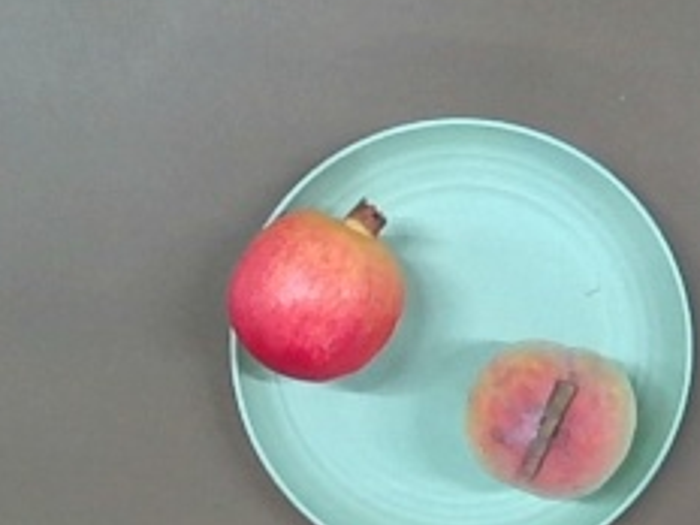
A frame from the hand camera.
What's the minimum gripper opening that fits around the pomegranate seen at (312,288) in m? 0.082 m.
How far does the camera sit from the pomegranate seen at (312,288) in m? 0.527 m.
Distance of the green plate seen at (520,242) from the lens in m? 0.586 m.
